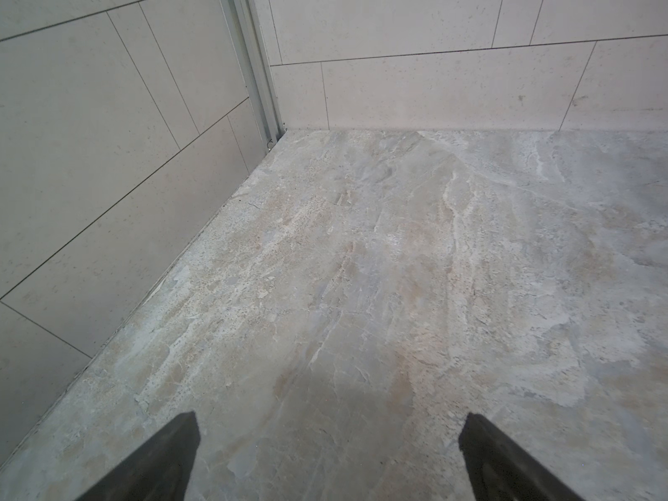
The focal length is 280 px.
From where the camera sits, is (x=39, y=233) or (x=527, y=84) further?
(x=527, y=84)

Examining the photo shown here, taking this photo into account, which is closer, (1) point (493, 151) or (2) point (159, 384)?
(2) point (159, 384)

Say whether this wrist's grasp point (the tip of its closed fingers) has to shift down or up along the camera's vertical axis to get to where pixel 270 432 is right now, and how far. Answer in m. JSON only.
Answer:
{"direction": "down", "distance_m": 0.045}

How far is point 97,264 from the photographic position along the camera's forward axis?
0.254 meters

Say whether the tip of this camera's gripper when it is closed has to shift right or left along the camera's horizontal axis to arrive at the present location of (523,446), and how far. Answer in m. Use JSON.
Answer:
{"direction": "right", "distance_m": 0.097}

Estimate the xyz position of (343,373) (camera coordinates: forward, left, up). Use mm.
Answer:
(175, -6, -73)

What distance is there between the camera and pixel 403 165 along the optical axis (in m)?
0.324

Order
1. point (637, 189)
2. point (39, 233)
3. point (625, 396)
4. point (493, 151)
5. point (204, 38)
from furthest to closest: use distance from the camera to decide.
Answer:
point (204, 38)
point (493, 151)
point (637, 189)
point (39, 233)
point (625, 396)

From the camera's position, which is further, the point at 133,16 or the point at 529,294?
the point at 133,16

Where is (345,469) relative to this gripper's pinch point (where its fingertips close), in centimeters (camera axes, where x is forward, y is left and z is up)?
(5.0, -0.8, -5.2)

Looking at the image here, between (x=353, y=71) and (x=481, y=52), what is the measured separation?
5.87 inches

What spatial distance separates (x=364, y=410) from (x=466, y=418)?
5.4 centimetres

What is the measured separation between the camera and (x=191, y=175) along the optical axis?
1.103 ft

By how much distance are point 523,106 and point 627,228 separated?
0.182 meters

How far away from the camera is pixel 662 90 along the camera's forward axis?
0.290 metres

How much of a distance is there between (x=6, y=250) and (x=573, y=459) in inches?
14.53

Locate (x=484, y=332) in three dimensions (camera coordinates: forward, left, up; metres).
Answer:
(0.180, -0.097, -0.050)

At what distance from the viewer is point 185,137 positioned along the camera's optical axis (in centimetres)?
32.5

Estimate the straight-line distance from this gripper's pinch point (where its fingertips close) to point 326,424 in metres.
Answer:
0.076

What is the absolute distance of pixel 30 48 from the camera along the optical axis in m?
0.202

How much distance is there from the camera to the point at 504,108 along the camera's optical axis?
0.341 m

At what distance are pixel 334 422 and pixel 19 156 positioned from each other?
277 millimetres

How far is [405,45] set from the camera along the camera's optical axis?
339 millimetres

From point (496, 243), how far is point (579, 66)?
0.743 ft

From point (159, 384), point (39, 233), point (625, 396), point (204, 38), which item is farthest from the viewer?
point (204, 38)

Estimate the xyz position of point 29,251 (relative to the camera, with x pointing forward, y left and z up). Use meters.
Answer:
(0.210, 0.231, 0.000)

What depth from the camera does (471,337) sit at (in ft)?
0.585
